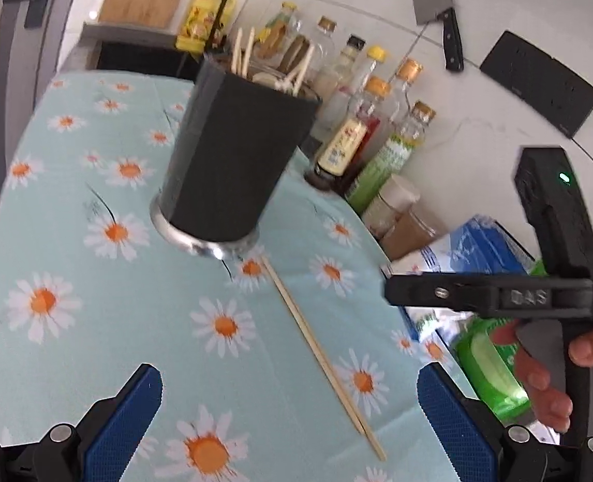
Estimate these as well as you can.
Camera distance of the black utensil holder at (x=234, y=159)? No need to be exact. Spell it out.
Twenty-four centimetres
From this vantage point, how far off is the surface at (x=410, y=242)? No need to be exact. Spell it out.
Forty-one centimetres
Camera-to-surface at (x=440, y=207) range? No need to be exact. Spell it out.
Forty-five centimetres
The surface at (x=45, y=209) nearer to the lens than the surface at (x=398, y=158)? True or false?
True
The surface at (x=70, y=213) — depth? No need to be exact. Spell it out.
Twenty-five centimetres
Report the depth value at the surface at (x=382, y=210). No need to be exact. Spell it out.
Forty-four centimetres
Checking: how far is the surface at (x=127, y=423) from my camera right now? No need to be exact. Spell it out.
Seven centimetres
